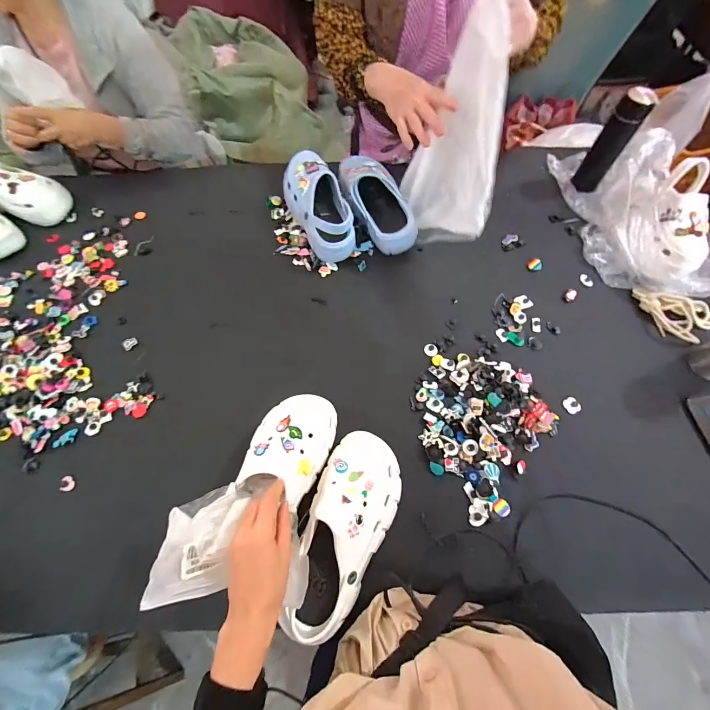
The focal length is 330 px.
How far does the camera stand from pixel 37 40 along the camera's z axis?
0.744 metres

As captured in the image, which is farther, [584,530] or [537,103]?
[537,103]

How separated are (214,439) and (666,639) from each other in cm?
161.8

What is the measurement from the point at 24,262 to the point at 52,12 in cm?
53.6

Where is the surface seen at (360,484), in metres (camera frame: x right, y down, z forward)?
(0.007, 0.178, 0.459)

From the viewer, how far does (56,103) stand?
0.710 metres

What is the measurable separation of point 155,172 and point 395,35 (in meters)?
0.712

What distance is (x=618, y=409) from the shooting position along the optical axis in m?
0.602

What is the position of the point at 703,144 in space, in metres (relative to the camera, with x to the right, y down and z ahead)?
(1.584, -0.959, 1.512)

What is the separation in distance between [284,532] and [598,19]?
155.0cm

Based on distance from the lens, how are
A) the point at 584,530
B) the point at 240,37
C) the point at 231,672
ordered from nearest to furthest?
1. the point at 231,672
2. the point at 584,530
3. the point at 240,37

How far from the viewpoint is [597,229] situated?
28.52 inches

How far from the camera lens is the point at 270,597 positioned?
1.115 ft

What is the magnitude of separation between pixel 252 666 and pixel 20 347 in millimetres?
710

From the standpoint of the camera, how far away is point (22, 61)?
653 millimetres

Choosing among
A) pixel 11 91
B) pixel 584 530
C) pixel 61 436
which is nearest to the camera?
pixel 584 530

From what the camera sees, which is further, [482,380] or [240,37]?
[240,37]

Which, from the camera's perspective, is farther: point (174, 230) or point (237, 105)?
point (237, 105)

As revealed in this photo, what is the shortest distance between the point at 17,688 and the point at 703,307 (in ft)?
4.605

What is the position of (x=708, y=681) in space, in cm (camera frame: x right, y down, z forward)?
(112.8, 104.0, 106.0)

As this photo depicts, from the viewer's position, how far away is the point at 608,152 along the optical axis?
2.353 ft

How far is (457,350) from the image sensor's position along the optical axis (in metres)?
0.641

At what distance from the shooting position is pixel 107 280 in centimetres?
72.0
